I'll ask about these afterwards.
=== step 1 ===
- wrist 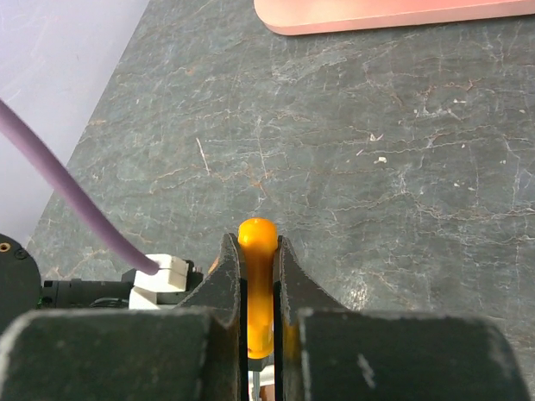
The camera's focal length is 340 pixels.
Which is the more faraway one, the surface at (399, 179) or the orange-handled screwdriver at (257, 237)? surface at (399, 179)
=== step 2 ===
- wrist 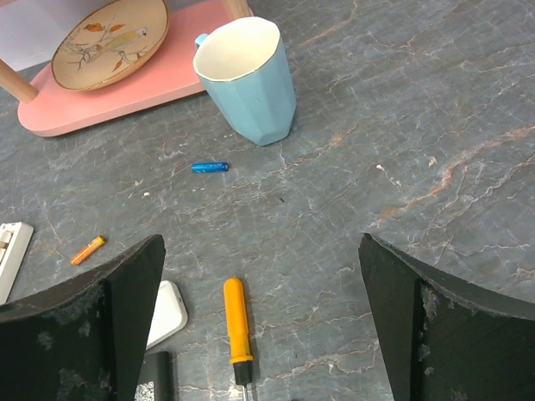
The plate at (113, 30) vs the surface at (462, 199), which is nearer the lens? surface at (462, 199)
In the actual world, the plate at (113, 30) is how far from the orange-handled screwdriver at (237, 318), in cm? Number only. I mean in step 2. 49.5
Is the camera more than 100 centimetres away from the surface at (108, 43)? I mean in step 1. no
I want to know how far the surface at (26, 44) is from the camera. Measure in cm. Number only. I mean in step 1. 61.9
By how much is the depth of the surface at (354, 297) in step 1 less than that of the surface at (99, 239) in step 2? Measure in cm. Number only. 10.8
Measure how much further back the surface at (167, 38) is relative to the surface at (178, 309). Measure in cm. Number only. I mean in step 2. 18.5
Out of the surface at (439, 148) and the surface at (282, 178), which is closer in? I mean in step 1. surface at (439, 148)
